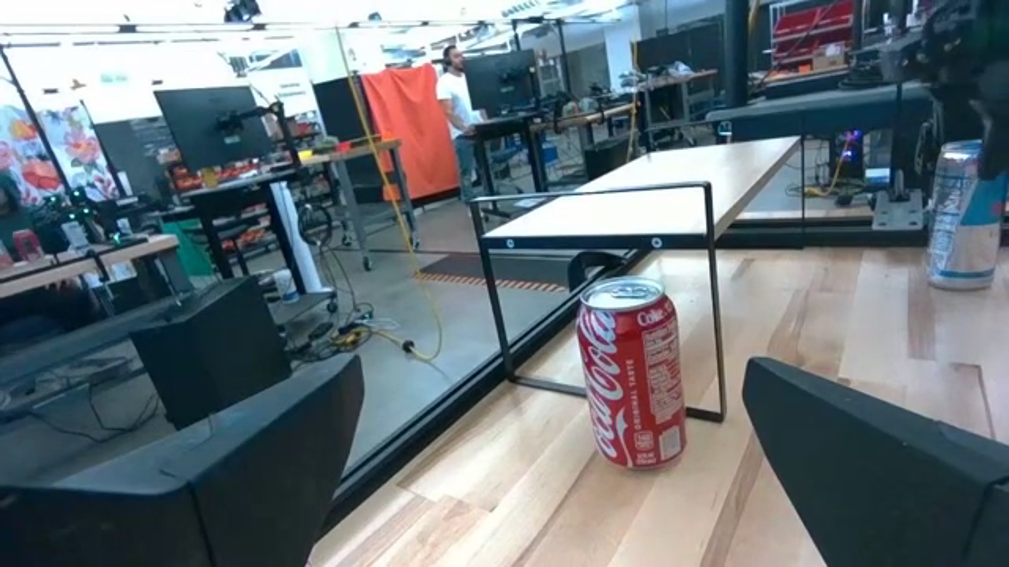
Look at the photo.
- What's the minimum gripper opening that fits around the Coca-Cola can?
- 6.0 centimeters
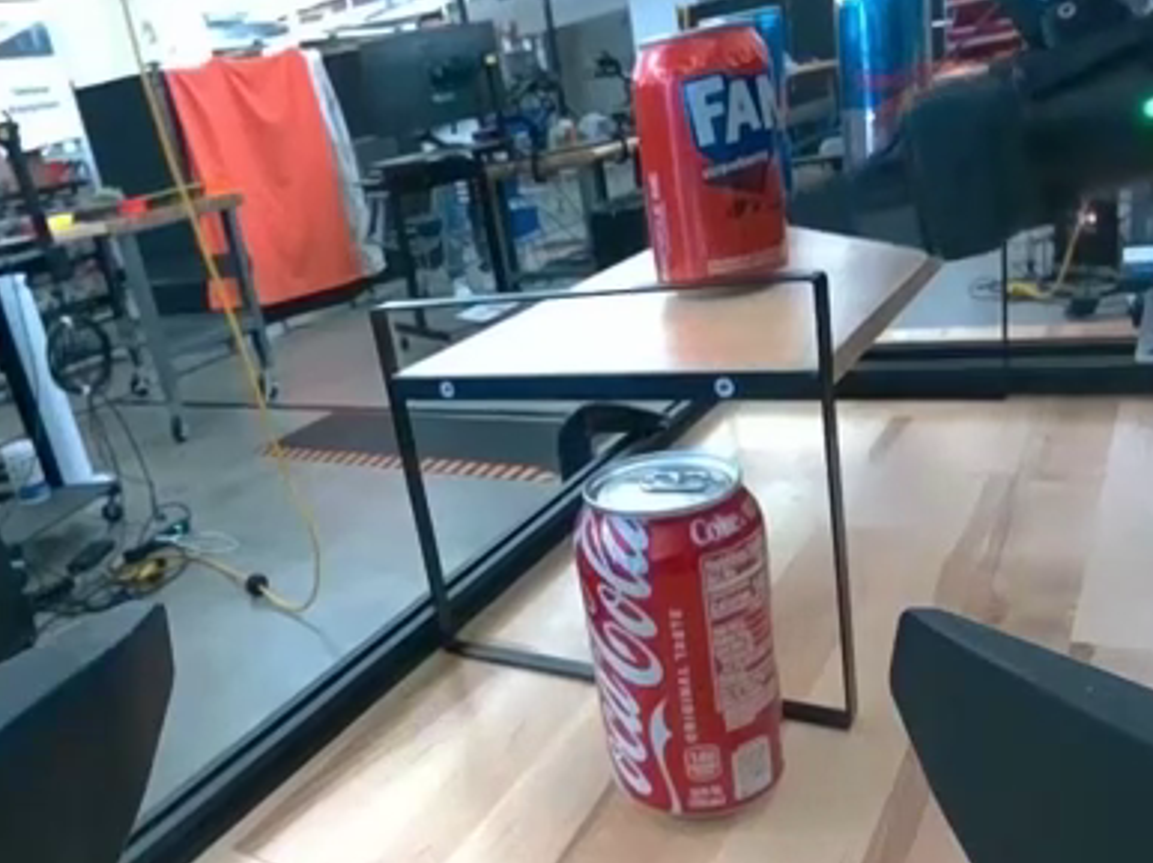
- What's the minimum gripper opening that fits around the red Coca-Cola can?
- 6.2 centimeters
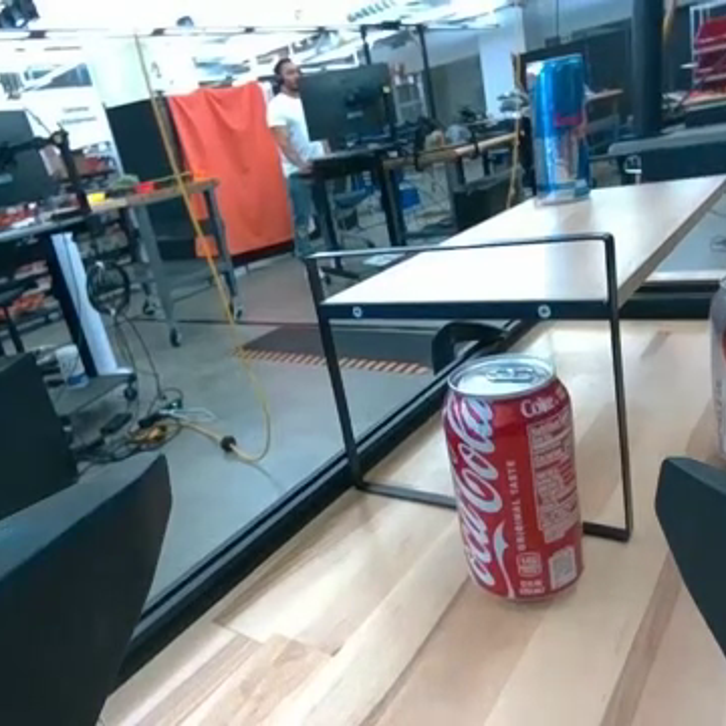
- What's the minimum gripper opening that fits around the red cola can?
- 6.0 centimeters
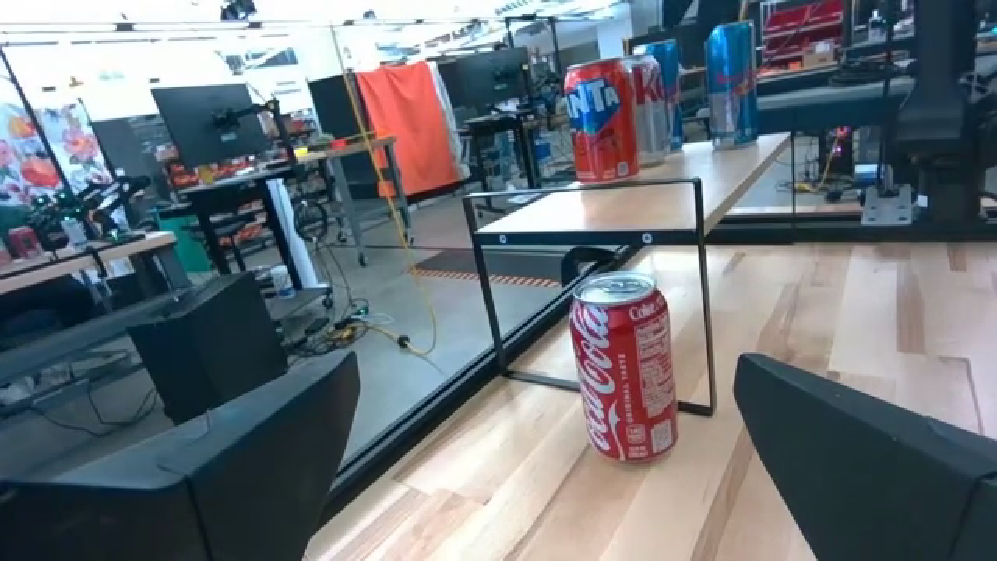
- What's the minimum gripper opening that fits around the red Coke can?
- 6.3 centimeters
